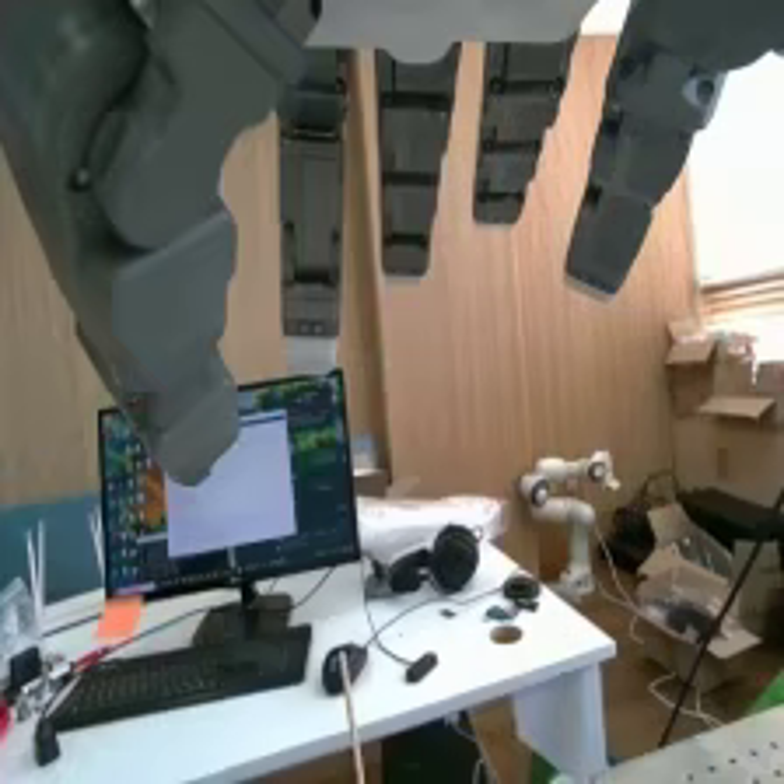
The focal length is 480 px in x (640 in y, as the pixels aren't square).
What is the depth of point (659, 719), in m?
1.792
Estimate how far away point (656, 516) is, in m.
2.414
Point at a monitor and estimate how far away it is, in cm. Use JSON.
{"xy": [278, 502], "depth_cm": 105.0}
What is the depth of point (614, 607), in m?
2.532
